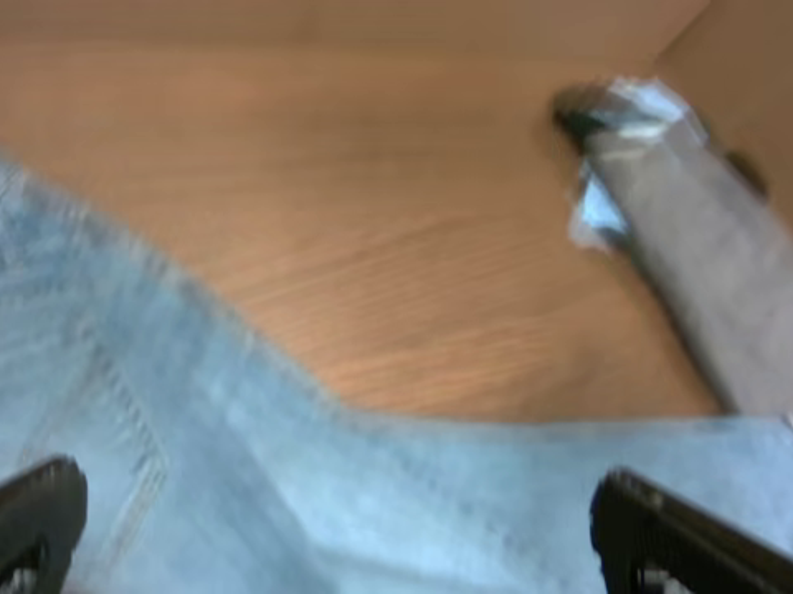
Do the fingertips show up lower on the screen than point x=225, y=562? No.
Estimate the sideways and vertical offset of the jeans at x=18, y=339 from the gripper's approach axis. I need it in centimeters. To line the gripper up with the jeans at x=18, y=339 in its own frame, it should move 22.4 cm to the left and 11.6 cm down.
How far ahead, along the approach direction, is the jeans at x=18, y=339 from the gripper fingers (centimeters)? Moving straight along its axis, the tool tip reaches the level of the jeans at x=18, y=339 after 24.8 cm.
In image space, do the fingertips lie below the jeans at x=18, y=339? Yes.
